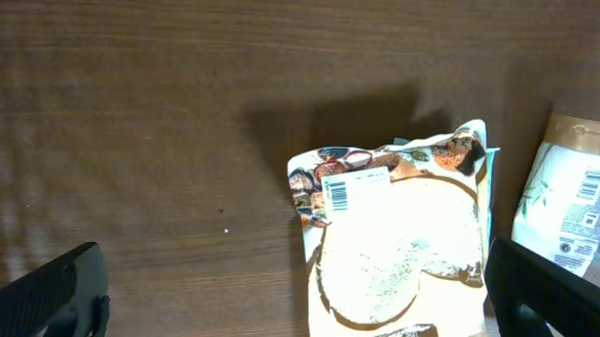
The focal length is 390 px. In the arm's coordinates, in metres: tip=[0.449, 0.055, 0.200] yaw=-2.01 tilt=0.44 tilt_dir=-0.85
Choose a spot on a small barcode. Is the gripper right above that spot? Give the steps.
Small barcode: pixel (588, 189)
Spot straight below the gripper: (248, 153)
Error right in the picture ≈ 0.269 m
Error up in the picture ≈ -0.027 m
Picture right, in the arm's axes = (cos(yaw), sin(yaw)) = (cos(-2.01), sin(-2.01)) = (-0.425, -0.905)
Picture up, in the arm's axes = (-sin(yaw), cos(yaw)) = (0.905, -0.425)
Move = error right · picture right + error up · picture up = 0.269 · (-0.425, -0.905) + (-0.027) · (0.905, -0.425) = (-0.139, -0.232) m
Goal = tip + move = (0.449, 0.055) + (-0.139, -0.232) = (0.310, -0.177) m
Length of the move = √((-0.139)² + (-0.232)²) = 0.270 m
Lined up (within 0.02 m)? 0.270 ≥ 0.02, so no
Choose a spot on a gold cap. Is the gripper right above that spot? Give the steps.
Gold cap: pixel (578, 134)
Spot straight below the gripper: (248, 153)
Error right in the picture ≈ 0.261 m
Error up in the picture ≈ 0.016 m
Picture right, in the arm's axes = (cos(yaw), sin(yaw)) = (cos(-2.01), sin(-2.01)) = (-0.425, -0.905)
Picture up, in the arm's axes = (-sin(yaw), cos(yaw)) = (0.905, -0.425)
Move = error right · picture right + error up · picture up = 0.261 · (-0.425, -0.905) + 0.016 · (0.905, -0.425) = (-0.096, -0.243) m
Goal = tip + move = (0.449, 0.055) + (-0.096, -0.243) = (0.353, -0.188) m
Length of the move = √((-0.096)² + (-0.243)²) = 0.261 m
Lined up (within 0.02 m)? 0.261 ≥ 0.02, so no
